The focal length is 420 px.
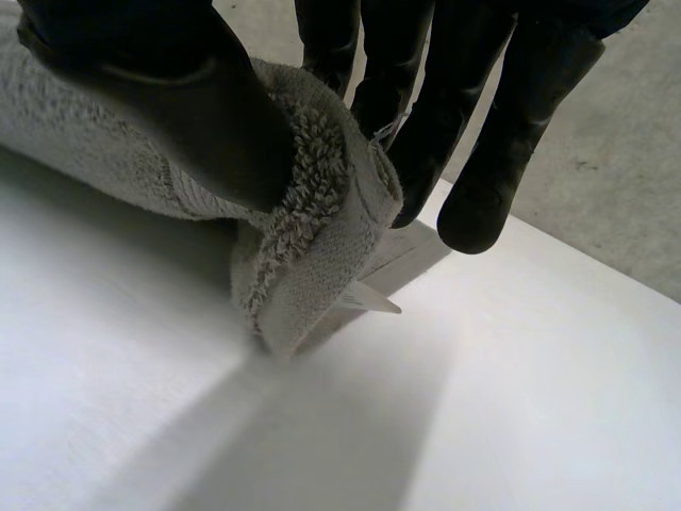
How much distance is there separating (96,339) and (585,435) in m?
0.270

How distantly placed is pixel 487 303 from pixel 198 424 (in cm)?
25.7

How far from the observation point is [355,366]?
22.3cm

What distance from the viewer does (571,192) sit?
58.9cm

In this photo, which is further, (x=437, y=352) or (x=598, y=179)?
(x=598, y=179)

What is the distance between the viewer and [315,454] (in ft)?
0.563

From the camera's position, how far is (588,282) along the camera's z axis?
0.499 m

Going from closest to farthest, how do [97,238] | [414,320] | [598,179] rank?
[97,238] < [414,320] < [598,179]

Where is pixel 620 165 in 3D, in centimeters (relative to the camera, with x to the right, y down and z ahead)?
(37.9, -11.5, 55.4)

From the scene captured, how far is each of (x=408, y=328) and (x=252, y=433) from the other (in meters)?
0.133

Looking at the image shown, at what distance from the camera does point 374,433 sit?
191 millimetres

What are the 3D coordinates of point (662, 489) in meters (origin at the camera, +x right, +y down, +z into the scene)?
(0.183, 0.133, 0.234)

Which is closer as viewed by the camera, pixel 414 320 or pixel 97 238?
pixel 97 238

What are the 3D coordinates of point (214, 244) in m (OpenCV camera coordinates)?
(-0.077, -0.005, 0.263)

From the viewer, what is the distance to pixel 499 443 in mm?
215

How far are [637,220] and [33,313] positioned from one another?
668mm

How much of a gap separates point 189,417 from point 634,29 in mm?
636

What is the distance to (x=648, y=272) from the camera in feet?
1.901

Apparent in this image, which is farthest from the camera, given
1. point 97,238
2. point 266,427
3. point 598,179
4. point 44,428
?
point 598,179

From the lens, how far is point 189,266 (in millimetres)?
236

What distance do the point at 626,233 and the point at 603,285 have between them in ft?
0.393

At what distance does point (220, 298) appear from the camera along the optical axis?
22.4cm

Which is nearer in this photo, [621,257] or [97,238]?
[97,238]
